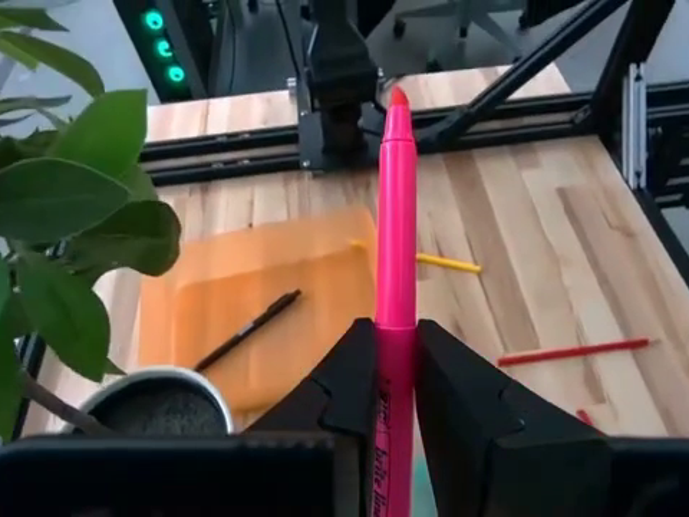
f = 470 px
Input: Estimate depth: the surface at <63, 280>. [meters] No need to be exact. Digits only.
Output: 0.13
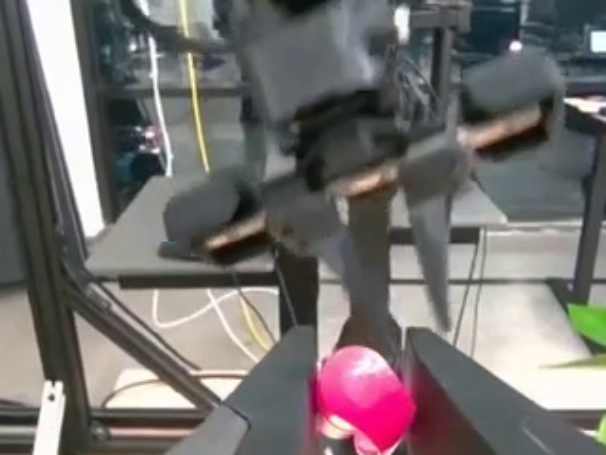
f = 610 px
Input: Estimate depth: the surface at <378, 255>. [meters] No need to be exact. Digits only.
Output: 0.28
